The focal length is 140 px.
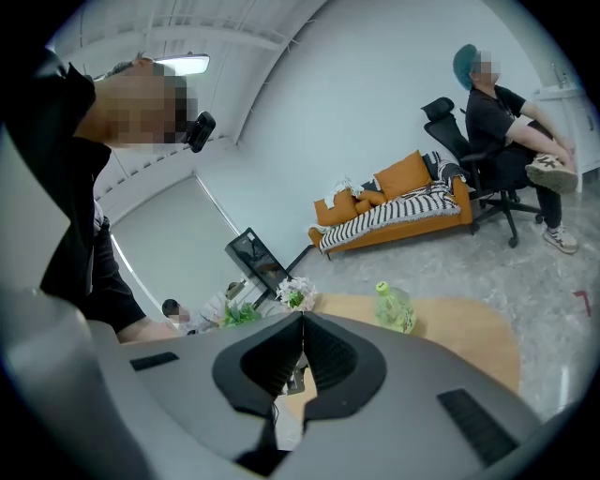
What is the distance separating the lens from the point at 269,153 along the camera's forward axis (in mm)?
2164

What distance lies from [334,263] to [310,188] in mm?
1207

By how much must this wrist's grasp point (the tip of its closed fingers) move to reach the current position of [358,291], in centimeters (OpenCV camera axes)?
(51.1, 39.3, 109.4)

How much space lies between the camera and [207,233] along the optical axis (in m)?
2.026

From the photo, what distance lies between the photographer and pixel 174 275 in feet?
5.400

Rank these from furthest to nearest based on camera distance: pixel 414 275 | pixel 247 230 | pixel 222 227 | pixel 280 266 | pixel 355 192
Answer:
pixel 222 227 → pixel 280 266 → pixel 247 230 → pixel 355 192 → pixel 414 275

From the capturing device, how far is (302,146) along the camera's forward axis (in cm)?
178.7

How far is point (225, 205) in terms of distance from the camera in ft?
7.043

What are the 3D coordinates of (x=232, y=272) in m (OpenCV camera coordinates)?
(-1.127, 0.495, 2.139)

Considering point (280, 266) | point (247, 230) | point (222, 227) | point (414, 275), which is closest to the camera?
point (414, 275)

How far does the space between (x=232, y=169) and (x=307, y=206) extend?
5.077 ft

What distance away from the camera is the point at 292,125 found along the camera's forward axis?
1649 mm

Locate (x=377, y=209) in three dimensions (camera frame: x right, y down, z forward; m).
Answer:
(0.782, -0.339, 1.375)

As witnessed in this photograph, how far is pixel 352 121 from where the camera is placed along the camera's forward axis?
1246 millimetres

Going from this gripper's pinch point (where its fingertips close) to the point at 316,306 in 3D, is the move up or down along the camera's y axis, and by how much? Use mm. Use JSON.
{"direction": "down", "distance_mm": 277}

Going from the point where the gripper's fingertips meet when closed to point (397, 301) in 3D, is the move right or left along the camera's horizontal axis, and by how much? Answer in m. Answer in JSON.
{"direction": "right", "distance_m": 0.231}

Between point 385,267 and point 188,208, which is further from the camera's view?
point 188,208

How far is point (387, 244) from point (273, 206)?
79.82 inches

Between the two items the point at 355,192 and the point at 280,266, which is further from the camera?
the point at 280,266

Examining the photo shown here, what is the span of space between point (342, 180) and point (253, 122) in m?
1.838

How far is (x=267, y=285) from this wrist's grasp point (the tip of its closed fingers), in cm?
185.0

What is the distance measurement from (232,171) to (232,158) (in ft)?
0.927

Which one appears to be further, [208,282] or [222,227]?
[222,227]

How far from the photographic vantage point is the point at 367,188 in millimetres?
1595

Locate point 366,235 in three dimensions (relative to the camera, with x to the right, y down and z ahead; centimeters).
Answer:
(61.8, -5.9, 132.1)

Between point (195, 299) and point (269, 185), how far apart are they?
2364 mm

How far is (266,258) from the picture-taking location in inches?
74.19
